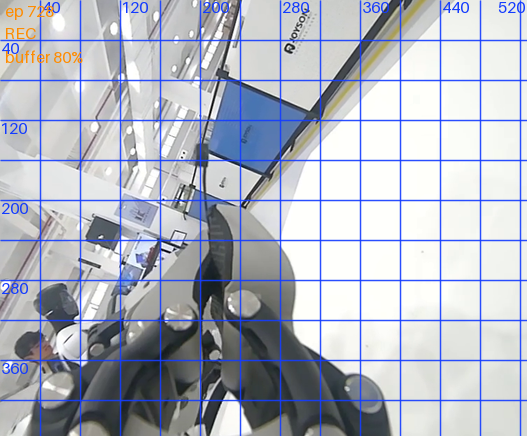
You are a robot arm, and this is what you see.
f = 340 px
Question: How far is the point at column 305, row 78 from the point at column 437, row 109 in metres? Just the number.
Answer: 2.82

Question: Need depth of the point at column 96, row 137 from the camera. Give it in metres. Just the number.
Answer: 6.46

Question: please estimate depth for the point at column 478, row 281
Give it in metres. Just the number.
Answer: 0.22

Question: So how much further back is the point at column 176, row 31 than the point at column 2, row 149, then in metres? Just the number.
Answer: 2.75

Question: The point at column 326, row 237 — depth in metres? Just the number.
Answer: 0.45

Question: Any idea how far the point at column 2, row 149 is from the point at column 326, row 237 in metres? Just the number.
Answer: 5.46

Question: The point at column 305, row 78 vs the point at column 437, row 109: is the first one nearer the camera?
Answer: nope

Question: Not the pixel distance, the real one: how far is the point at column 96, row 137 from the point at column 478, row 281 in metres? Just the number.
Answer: 7.50

